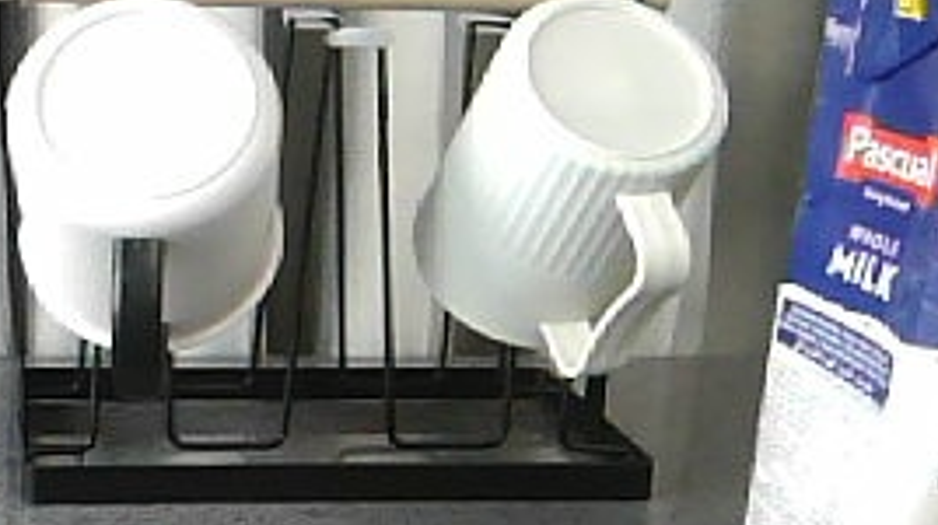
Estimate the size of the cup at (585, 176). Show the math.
Real size ≈ 11.9 cm
Endpoints: (500, 342), (667, 19)
Size in pixels = √((667 − 500)² + (342 − 19)²) = 364 px
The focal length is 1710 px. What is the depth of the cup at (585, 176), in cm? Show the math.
Distance = focal length × real size / size in pixels = 1710 × 11.9 / 364 = 55.9 cm
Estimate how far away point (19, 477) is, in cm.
61.1
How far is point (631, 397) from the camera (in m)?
0.739
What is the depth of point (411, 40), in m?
0.733
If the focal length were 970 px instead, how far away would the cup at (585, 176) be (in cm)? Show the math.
Distance = focal length × real size / size in pixels = 970 × 11.9 / 364 = 31.7 cm
